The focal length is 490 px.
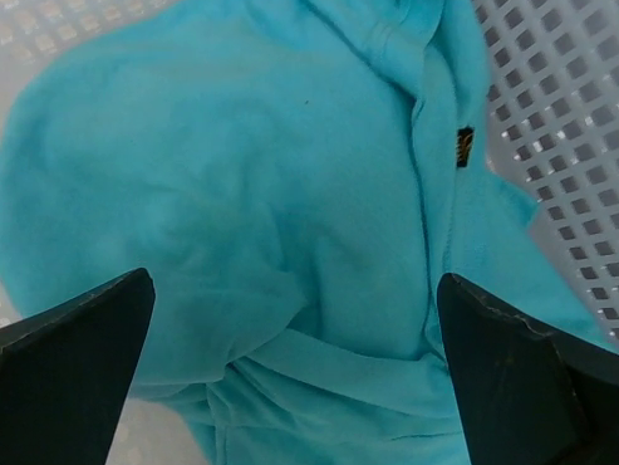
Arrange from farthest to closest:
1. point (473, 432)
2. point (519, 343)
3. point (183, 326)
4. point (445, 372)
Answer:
point (445, 372), point (183, 326), point (473, 432), point (519, 343)

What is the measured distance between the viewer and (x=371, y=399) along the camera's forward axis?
18.4 centimetres

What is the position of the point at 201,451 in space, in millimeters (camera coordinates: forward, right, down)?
(219, -48, 98)

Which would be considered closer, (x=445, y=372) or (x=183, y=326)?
(x=183, y=326)

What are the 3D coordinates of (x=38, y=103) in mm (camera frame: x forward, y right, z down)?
(186, -103, -49)

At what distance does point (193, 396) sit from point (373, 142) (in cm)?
12.0

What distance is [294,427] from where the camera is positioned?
18.5cm

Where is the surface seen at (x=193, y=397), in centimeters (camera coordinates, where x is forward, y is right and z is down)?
(18.8, -4.4, 6.3)

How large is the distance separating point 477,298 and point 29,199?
0.155m

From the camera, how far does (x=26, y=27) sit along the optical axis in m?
0.200

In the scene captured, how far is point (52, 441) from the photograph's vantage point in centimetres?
9.6

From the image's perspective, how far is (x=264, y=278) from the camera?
184 millimetres

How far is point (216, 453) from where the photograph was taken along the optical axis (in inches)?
7.68

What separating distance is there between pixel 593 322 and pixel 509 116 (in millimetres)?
97

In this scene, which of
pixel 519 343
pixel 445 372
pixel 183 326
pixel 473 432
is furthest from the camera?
pixel 445 372

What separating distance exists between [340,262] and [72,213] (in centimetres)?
10.0

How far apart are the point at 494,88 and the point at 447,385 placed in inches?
4.93

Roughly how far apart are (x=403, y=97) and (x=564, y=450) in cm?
15.2

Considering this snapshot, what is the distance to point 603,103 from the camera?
16.7 cm

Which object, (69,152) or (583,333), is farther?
(583,333)

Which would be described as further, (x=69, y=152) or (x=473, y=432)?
(x=69, y=152)

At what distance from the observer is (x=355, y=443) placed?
191mm

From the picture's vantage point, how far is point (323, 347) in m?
0.182
